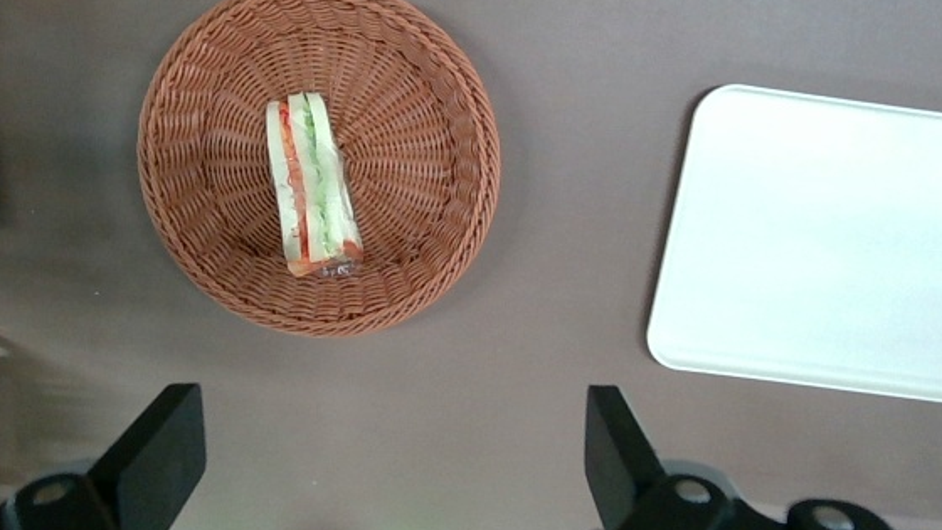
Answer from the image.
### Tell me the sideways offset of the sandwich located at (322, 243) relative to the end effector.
Left by 7.9cm.

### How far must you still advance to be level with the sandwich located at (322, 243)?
Roughly 31.2cm.

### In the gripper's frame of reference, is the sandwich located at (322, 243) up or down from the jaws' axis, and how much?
Down by 4.2cm.

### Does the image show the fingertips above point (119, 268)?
No.

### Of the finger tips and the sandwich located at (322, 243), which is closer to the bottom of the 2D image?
The finger tips.

